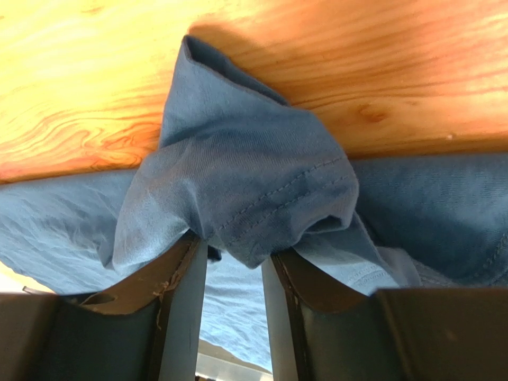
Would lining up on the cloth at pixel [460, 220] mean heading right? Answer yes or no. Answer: Yes
